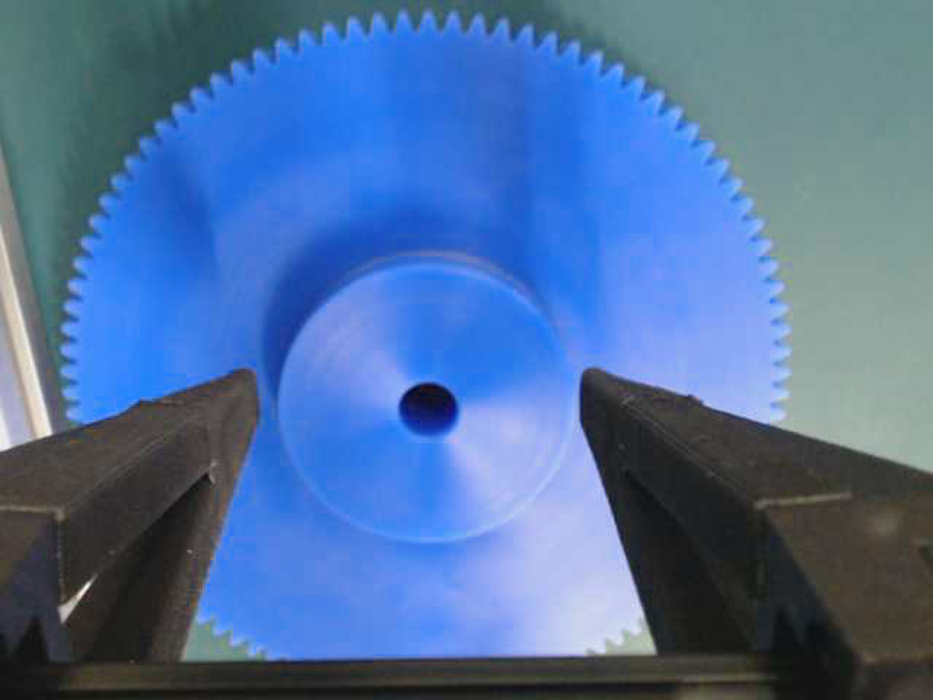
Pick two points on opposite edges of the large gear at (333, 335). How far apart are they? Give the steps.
Real span ≈ 15.9 cm
Edge pixels: (69, 340), (786, 328)
Span in the image = sqrt((786 - 69)^2 + (340 - 328)^2) = 717 px
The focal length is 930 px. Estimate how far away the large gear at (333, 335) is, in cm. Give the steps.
Distance = focal length * real span / span in the image = 930 * 15.9 / 717 = 20.6 cm
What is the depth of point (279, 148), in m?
0.19
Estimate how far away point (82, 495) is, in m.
0.10
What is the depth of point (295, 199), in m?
0.20
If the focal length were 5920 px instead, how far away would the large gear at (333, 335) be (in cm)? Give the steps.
Distance = focal length * real span / span in the image = 5920 * 15.9 / 717 = 131.3 cm
